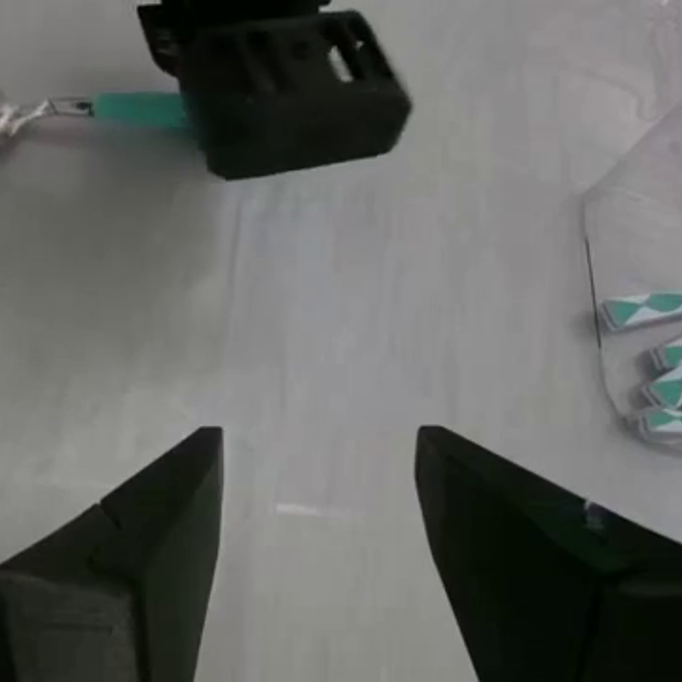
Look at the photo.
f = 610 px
Question: Compared with the jaws, is the teal handle seen at column 152, row 110 on the left or the right? Format: JSON
Answer: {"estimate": "left"}

Question: I need the approach-axis distance from the fingertips to the teal handle seen at column 152, row 110. In meters, please. Format: JSON
Answer: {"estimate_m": 0.17}

Question: Teleop check: in the wrist view, should I jog up or down to line up with the teal handle seen at column 152, row 110, and how far? In meters, please. Format: JSON Count down as positive.
Answer: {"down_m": -0.06}

